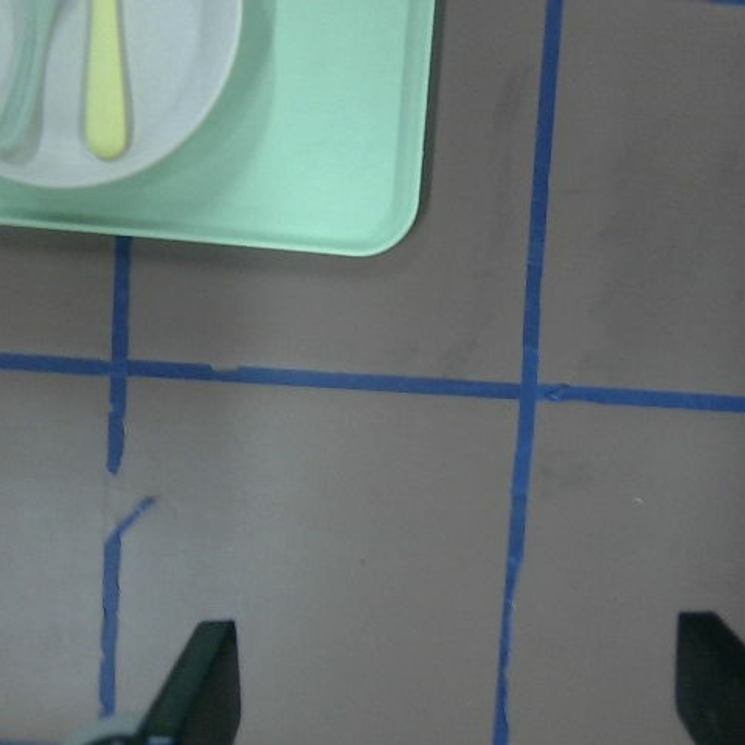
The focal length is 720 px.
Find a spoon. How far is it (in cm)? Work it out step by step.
Pixel: (107, 117)
Opposite edges: (87, 79), (126, 79)
Apparent span = 126 − 87 = 39 px
Physical span ≈ 2.2 cm
Distance from the camera = focal length × physical span ÷ apparent span = 720 × 2.2 ÷ 39 = 40.6 cm
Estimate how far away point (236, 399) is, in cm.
43.1
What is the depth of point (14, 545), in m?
0.43
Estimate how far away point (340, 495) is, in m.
0.44
